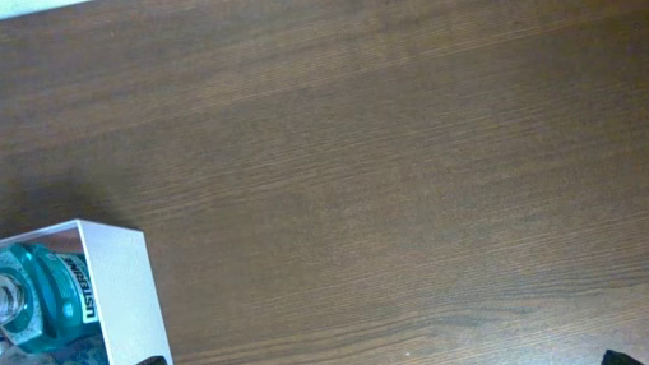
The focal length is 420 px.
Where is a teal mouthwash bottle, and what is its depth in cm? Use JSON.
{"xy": [31, 297], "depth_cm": 27.7}
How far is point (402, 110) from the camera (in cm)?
42.6
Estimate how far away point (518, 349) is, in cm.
39.8
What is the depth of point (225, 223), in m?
0.41
